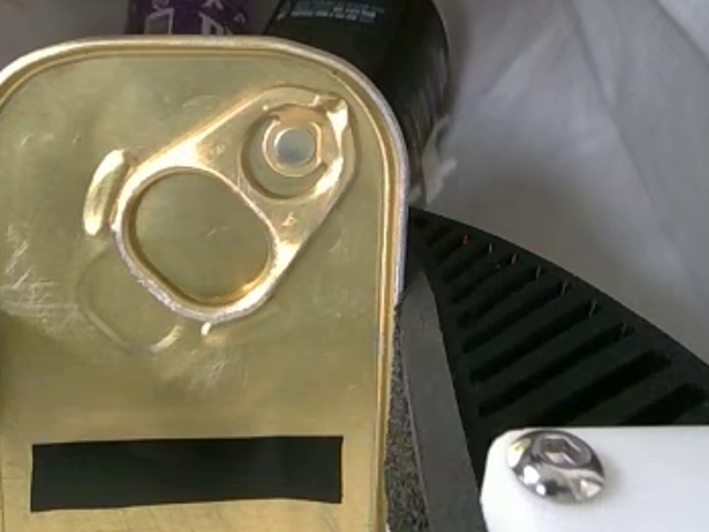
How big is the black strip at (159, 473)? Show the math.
True span ≈ 3.9 cm
Edge pixels: (32, 477), (341, 468)
Span in pixels = sqrt((341 - 32)^2 + (477 - 468)^2) = 309 px
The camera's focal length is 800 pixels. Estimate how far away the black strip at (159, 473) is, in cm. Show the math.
Distance = focal length * true span / span in pixels = 800 * 3.9 / 309 = 10.1 cm
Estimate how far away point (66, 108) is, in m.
0.09
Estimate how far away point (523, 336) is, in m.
0.09
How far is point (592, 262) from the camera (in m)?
0.28
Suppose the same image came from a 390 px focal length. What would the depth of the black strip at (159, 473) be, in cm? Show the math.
Distance = focal length * true span / span in pixels = 390 * 3.9 / 309 = 4.9 cm
